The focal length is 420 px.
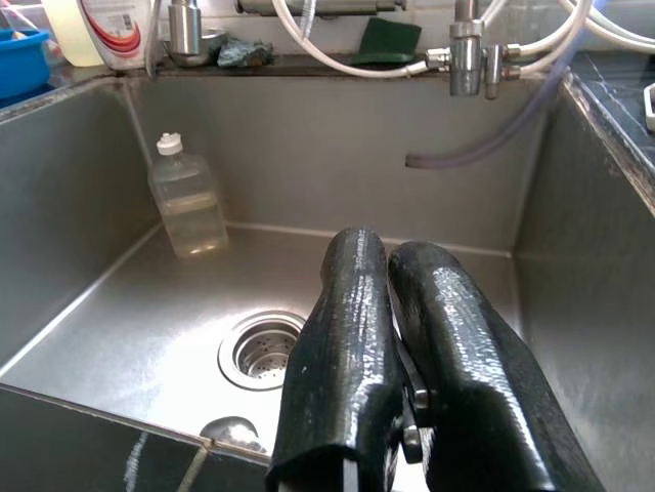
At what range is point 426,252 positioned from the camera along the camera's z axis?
0.08m

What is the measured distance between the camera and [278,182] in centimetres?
57.8

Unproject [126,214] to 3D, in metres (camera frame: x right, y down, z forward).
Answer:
(-0.284, -0.035, 0.583)

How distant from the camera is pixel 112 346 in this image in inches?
18.24

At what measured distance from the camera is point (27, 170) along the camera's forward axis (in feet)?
1.45

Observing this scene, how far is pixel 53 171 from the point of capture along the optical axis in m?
0.47

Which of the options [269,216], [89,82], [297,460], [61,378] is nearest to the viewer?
[297,460]

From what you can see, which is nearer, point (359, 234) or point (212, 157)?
point (359, 234)

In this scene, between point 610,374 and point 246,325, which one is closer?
point 610,374

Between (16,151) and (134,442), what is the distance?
1.439ft

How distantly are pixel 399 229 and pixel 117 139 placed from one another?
0.40 metres

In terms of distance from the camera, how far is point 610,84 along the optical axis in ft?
1.12

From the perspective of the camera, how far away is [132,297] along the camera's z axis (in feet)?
1.73

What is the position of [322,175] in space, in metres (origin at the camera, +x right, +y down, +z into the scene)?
(-0.005, -0.085, 0.550)

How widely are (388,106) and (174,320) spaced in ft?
1.17

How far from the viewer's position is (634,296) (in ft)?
0.68

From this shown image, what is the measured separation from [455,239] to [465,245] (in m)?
0.01
